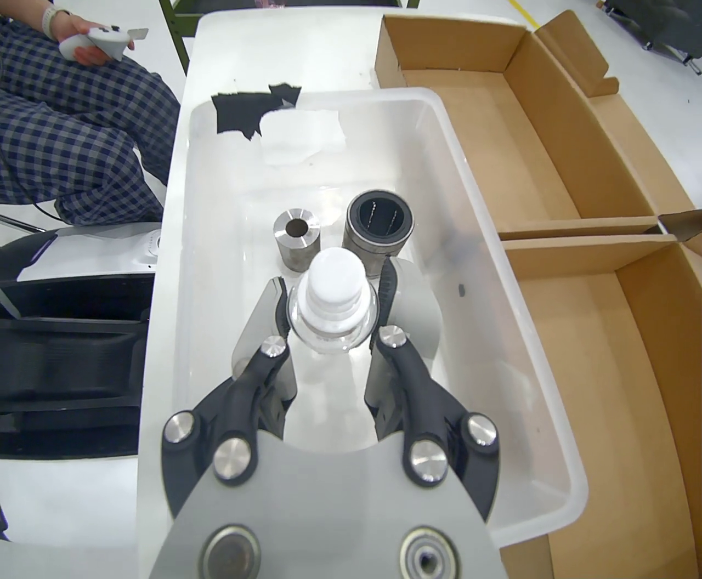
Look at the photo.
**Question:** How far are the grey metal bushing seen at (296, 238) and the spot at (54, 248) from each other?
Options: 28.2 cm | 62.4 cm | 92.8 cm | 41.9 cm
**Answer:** 62.4 cm

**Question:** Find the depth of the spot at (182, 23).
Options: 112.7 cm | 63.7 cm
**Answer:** 63.7 cm

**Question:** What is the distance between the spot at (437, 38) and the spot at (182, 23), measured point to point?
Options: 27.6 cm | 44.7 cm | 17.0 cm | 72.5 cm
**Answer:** 72.5 cm

